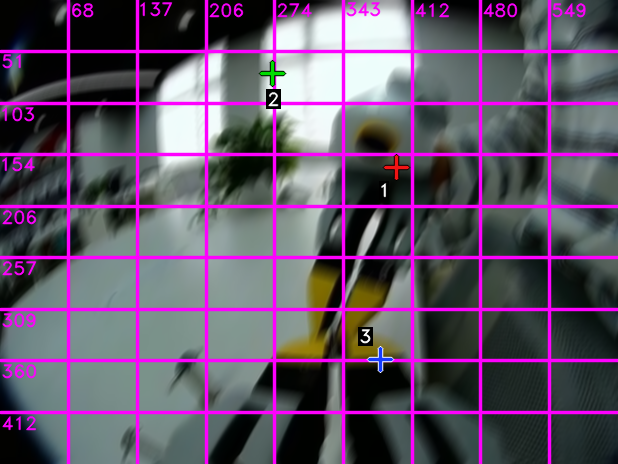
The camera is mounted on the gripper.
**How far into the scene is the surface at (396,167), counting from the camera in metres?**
about 0.15 m

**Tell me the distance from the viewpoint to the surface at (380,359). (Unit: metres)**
about 0.08 m

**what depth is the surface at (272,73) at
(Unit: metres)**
about 2.32 m

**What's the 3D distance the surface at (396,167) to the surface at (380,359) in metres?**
about 0.12 m

